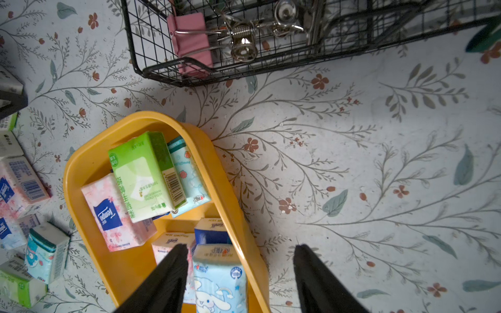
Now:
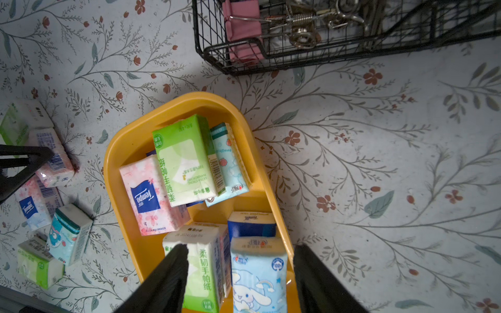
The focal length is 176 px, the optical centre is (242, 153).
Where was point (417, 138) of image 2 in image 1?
[364, 139]
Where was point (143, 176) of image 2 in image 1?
[102, 195]
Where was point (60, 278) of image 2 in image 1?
[44, 295]
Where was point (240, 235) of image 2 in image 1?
[206, 242]
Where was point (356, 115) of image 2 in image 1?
[308, 120]
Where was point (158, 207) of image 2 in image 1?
[120, 224]
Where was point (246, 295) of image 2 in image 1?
[207, 301]
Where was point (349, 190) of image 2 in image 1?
[307, 191]
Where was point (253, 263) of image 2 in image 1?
[213, 271]
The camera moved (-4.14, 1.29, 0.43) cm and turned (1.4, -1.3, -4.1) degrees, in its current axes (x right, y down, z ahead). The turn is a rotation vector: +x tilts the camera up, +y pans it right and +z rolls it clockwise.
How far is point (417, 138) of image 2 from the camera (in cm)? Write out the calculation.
Match in image 1: (364, 139)
Lens distortion: small
Without the rotation = (364, 139) rotated by (-1.4, 1.3, 4.1) degrees = (370, 152)
Shift in x = 370 − 417 = -47 px
Pixels from centre = 370 − 242 = 128 px
Depth = (focal length × move right − pixels from centre × move ahead) / shift = (176 × (-4.14) − 128 × 0.43) / (-47) = (-728.64 − 55.04) / (-47) = -783.68 / (-47) = 16.7 cm
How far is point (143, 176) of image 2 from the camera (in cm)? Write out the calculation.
Match in image 1: (102, 195)
Lens distortion: small
Without the rotation = (102, 195) rotated by (-1.4, 1.3, 4.1) degrees = (105, 189)
Shift in x = 105 − 143 = -38 px
Pixels from centre = 105 − 242 = -137 px
Depth = (focal length × move right − pixels from centre × move ahead) / shift = (176 × (-4.14) − (-137) × 0.43) / (-38) = (-728.64 − (-58.91)) / (-38) = -669.73 / (-38) = 17.6 cm
